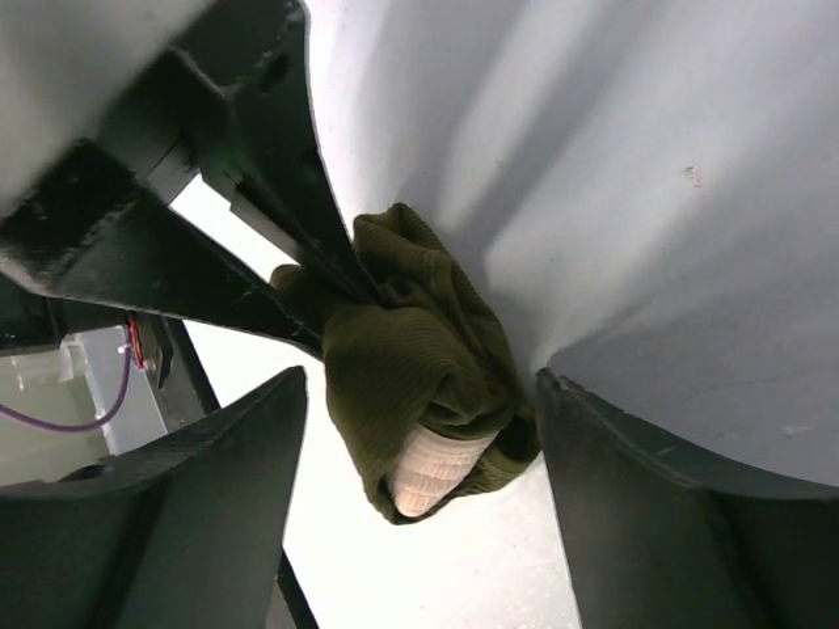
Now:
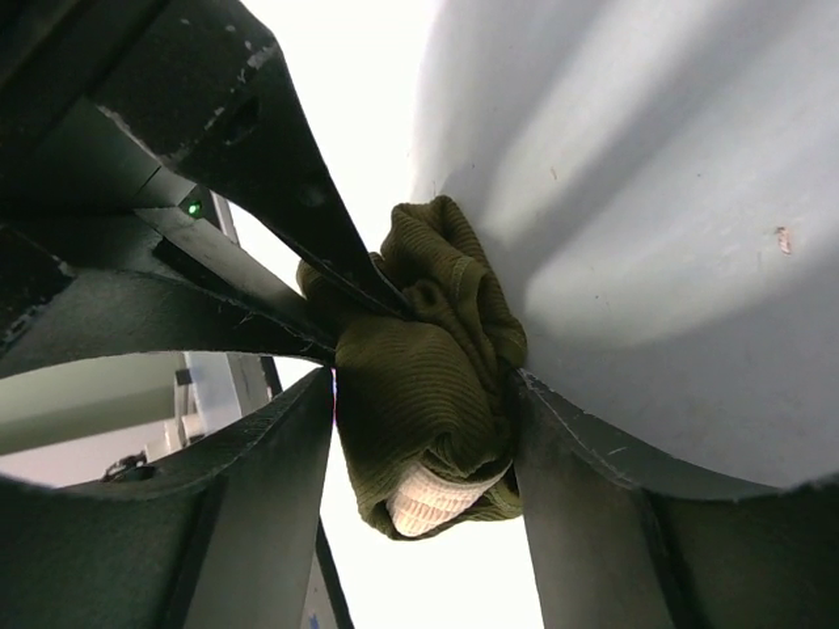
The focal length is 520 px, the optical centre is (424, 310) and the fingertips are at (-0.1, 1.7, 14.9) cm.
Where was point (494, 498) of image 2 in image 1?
[485, 466]
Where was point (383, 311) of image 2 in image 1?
[363, 300]
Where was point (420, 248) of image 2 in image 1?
[386, 249]
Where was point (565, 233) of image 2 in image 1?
[511, 209]
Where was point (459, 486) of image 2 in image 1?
[459, 445]
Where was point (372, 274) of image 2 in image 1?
[353, 260]
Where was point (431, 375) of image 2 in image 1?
[424, 335]
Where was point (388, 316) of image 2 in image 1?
[368, 304]
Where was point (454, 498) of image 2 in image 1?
[454, 463]
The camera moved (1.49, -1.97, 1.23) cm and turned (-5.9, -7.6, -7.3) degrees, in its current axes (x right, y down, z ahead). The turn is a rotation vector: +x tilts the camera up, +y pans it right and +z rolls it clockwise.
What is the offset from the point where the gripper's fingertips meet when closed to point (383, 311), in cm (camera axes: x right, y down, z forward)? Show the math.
In image 1: (363, 300)
Lens distortion: small
Without the rotation = (363, 300) rotated by (5.9, 7.6, 7.3) degrees = (437, 243)
Shift in y = 243 - 311 = -68 px
Pixels from centre = 243 - 310 = -67 px
Depth = (focal length * move down - pixels from centre * move ahead) / shift = (520 * (-1.97) - (-67) * 1.23) / (-68) = (-1024.4 - (-82.41)) / (-68) = -941.99 / (-68) = 13.9 cm
Right of the camera = (x - centre x) * depth / focal length = (383 - 424) * 13.9 / 520 = -1.1 cm
Down from the camera = (y - centre y) * depth / focal length = (311 - 310) * 13.9 / 520 = 0.0 cm
Offset = (right, down, depth) - fingertips = (-1.1, 0.0, 13.9) - (-0.1, 1.7, 14.9) = (-1.0, -1.7, -1.0) cm
Is that point where the fingertips would close? no
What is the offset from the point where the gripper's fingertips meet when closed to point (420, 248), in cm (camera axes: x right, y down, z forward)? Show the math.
In image 1: (386, 249)
Lens distortion: small
Without the rotation = (386, 249) rotated by (5.9, 7.6, 7.3) degrees = (467, 194)
Shift in y = 194 - 248 = -54 px
Pixels from centre = 194 - 310 = -116 px
Depth = (focal length * move down - pixels from centre * move ahead) / shift = (520 * (-1.97) - (-116) * 1.23) / (-54) = (-1024.4 - (-142.68)) / (-54) = -881.72 / (-54) = 16.3 cm
Right of the camera = (x - centre x) * depth / focal length = (420 - 424) * 16.3 / 520 = -0.1 cm
Down from the camera = (y - centre y) * depth / focal length = (248 - 310) * 16.3 / 520 = -1.9 cm
Offset = (right, down, depth) - fingertips = (-0.1, -1.9, 16.3) - (-0.1, 1.7, 14.9) = (0.0, -3.6, 1.4) cm
Is that point where the fingertips would close? no
